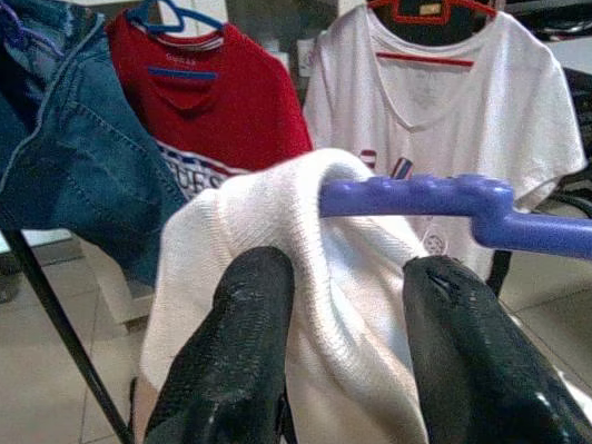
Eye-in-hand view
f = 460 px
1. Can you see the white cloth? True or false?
True
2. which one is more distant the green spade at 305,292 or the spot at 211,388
Not visible
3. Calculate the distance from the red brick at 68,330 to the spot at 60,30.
Red brick not visible
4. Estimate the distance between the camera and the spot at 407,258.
10.9 cm
